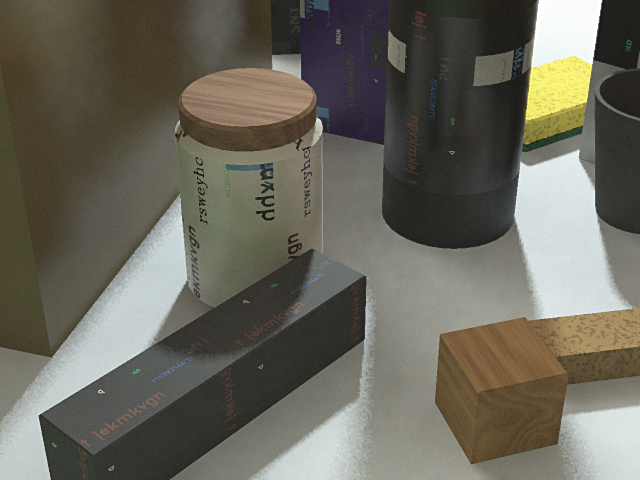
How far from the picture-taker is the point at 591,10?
102.9 cm

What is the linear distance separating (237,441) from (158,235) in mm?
199

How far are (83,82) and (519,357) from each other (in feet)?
0.89

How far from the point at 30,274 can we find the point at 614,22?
41.2 centimetres

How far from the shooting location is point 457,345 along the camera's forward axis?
1.783 ft

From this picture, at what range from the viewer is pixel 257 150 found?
1.897 feet

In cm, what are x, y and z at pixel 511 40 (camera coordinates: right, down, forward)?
(10.9, -11.4, 62.8)

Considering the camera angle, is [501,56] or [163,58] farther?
[163,58]

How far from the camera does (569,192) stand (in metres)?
0.76

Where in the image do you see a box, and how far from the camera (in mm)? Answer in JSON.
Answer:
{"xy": [594, 344], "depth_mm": 585}

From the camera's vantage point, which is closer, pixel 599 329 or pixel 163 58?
pixel 599 329

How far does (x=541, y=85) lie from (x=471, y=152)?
0.668ft

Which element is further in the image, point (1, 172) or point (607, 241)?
point (607, 241)

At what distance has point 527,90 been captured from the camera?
26.25 inches

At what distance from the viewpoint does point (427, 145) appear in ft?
2.17

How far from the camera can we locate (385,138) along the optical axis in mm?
698

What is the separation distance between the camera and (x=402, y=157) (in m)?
0.68

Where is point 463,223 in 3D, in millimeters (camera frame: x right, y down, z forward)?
(90, -10, 688)

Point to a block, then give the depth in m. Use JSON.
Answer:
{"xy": [500, 389], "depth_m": 0.517}
